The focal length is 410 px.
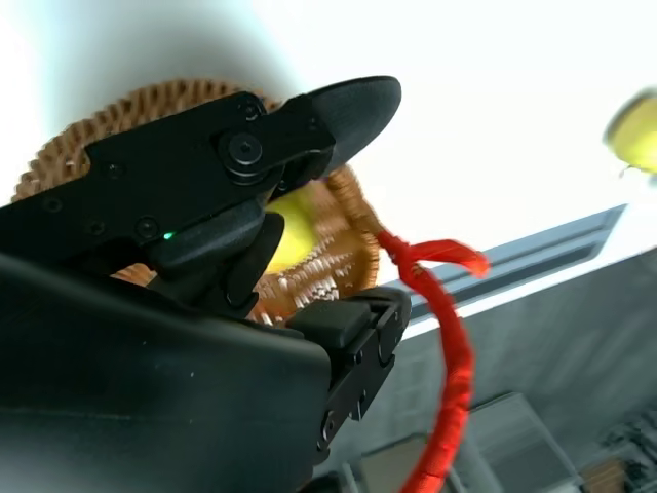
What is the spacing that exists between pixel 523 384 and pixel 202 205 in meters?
2.936

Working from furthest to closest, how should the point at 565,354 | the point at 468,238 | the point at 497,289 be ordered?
the point at 565,354 > the point at 497,289 > the point at 468,238

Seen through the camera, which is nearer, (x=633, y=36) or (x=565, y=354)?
(x=633, y=36)

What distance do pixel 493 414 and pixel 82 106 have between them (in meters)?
3.005

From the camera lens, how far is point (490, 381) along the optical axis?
2.392 meters

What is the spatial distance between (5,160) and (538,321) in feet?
7.427

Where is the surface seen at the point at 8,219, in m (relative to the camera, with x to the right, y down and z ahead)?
(-0.051, -0.005, 0.064)

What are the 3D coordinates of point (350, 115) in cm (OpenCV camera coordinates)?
(0.5, -3.3, 10.1)

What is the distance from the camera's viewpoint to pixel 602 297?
211.2cm

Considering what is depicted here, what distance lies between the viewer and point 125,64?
0.202 meters

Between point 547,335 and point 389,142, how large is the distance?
2300 millimetres

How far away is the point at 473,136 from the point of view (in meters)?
0.311

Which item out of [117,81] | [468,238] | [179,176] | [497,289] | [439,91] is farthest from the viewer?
[497,289]

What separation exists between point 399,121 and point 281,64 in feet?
0.306

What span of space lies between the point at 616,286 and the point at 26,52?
251.3 centimetres

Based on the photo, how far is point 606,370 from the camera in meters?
2.888

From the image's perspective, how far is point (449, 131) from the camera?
0.986ft

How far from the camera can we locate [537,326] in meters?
2.086

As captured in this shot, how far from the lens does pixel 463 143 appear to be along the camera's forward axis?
0.313 metres

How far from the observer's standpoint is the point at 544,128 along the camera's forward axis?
332 mm

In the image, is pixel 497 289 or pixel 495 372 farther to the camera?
pixel 495 372

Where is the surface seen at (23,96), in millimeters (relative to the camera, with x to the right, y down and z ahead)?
(-151, -75, 197)

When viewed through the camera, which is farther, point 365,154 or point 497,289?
point 497,289
